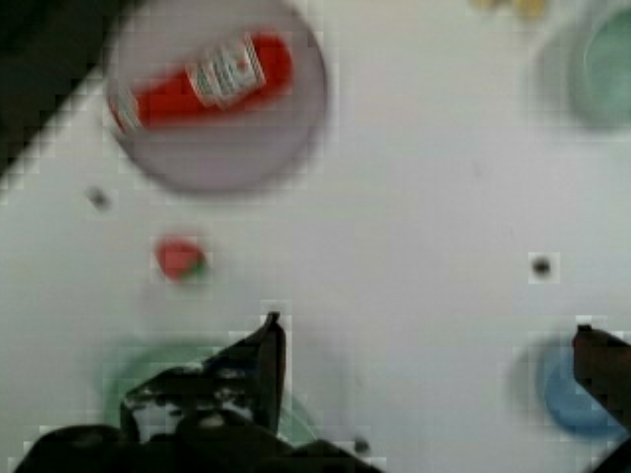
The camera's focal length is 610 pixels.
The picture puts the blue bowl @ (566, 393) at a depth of 0.58 metres.
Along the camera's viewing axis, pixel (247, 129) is 0.59 metres out.
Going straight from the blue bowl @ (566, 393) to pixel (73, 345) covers 0.47 metres.
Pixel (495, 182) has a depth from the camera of 0.58 metres.
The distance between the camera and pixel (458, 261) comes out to 0.58 metres.
